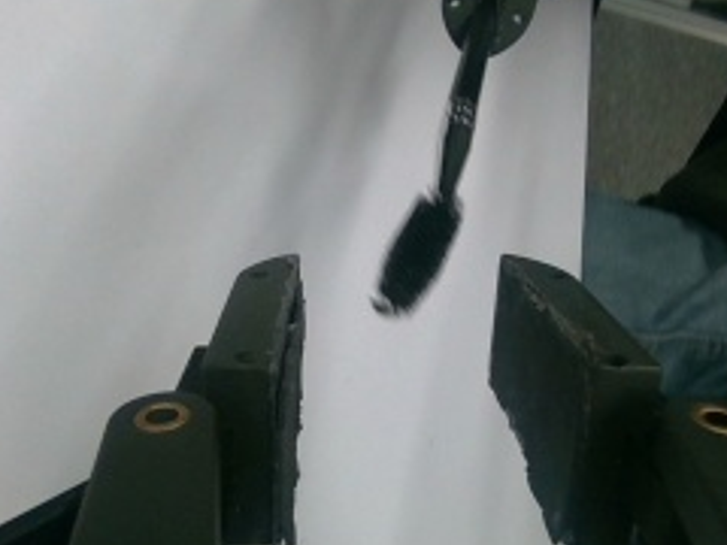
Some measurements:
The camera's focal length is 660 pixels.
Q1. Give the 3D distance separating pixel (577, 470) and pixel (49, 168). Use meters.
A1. 0.207 m

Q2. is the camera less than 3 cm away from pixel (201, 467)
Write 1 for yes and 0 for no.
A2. 0

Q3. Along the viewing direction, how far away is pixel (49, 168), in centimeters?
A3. 22.4 cm

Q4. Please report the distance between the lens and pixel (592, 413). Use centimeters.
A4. 7.6 cm

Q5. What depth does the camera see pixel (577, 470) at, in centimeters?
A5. 7.8 cm

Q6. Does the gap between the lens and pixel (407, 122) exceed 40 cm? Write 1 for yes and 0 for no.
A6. 0

